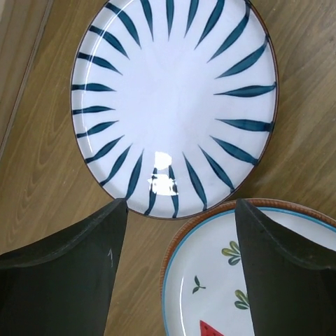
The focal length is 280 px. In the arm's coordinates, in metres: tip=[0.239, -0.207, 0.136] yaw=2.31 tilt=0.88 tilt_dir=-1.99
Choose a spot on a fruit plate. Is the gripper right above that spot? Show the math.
Fruit plate: at (211, 280)
Spot straight below the gripper: (225, 187)
Gap right in the picture ≈ -0.021 m
Gap up in the picture ≈ -0.092 m
Picture right, in the arm's axes = (cos(yaw), sin(yaw)) = (cos(2.31), sin(2.31)) = (-0.674, 0.739)
Picture up, in the arm's axes = (-sin(yaw), cos(yaw)) = (-0.739, -0.674)
Move = gap right × picture right + gap up × picture up = -0.021 × (-0.674, 0.739) + (-0.092) × (-0.739, -0.674) = (0.082, 0.046) m
Target = tip + move = (0.239, -0.207) + (0.082, 0.046) = (0.321, -0.161) m
Length of the move = √(0.082² + 0.046²) = 0.094 m
Lined up (within 0.02 m)? 0.094 ≥ 0.02, so no
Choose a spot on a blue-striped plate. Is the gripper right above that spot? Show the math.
Blue-striped plate: at (173, 98)
Spot straight below the gripper: (225, 187)
Gap right in the picture ≈ -0.049 m
Gap up in the picture ≈ 0.073 m
Picture right, in the arm's axes = (cos(yaw), sin(yaw)) = (cos(2.31), sin(2.31)) = (-0.674, 0.739)
Picture up, in the arm's axes = (-sin(yaw), cos(yaw)) = (-0.739, -0.674)
Move = gap right × picture right + gap up × picture up = -0.049 × (-0.674, 0.739) + 0.073 × (-0.739, -0.674) = (-0.021, -0.085) m
Target = tip + move = (0.239, -0.207) + (-0.021, -0.085) = (0.218, -0.292) m
Length of the move = √((-0.021)² + (-0.085)²) = 0.088 m
Lined up (within 0.02 m)? 0.088 ≥ 0.02, so no
